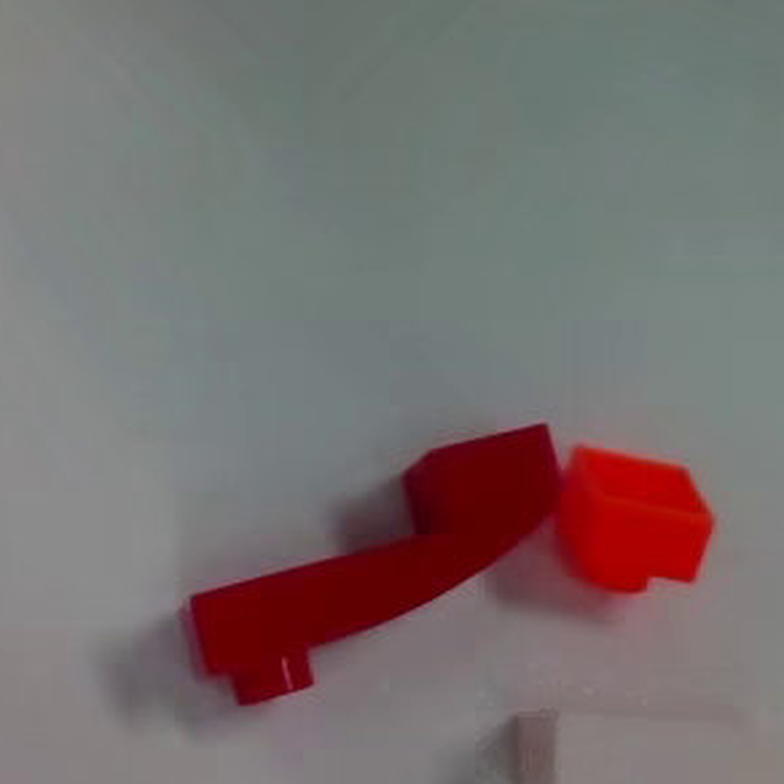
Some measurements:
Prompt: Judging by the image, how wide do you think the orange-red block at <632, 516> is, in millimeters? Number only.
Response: 19

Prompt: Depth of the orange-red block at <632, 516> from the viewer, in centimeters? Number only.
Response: 19.7

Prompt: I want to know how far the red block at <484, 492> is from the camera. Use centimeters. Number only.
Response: 19.5

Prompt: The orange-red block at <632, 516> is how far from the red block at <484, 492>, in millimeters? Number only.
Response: 18

